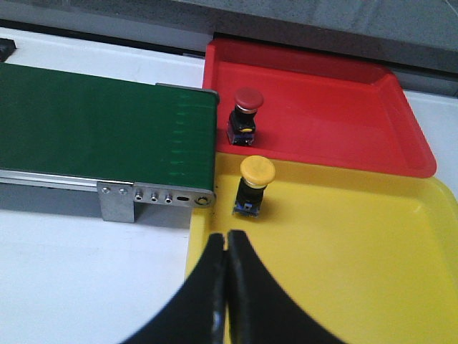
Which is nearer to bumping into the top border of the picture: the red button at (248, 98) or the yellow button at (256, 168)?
the red button
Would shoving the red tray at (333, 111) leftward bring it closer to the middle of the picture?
yes
